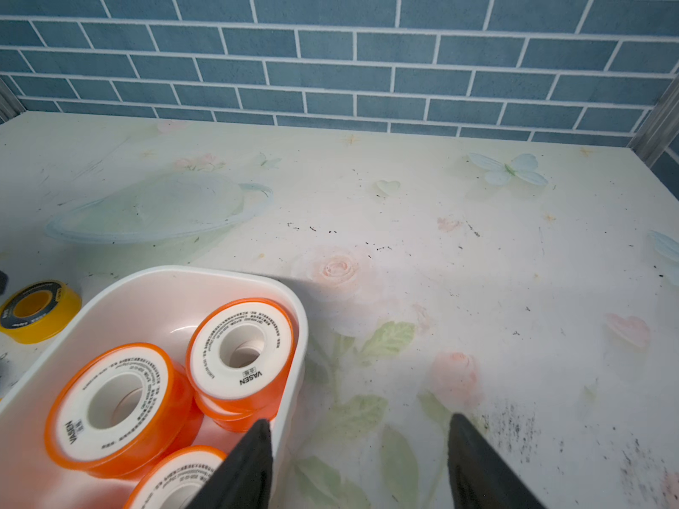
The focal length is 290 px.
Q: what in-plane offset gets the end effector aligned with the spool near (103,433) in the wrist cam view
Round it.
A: Left: 0.15 meters, down: 0.07 meters.
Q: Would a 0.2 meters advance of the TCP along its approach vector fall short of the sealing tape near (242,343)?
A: No.
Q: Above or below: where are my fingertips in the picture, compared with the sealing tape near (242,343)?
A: Below.
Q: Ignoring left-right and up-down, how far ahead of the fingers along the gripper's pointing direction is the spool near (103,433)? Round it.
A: 0.04 meters.
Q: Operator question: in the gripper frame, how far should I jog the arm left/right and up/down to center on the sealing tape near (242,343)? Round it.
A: Left: 0.09 meters, down: 0.06 meters.
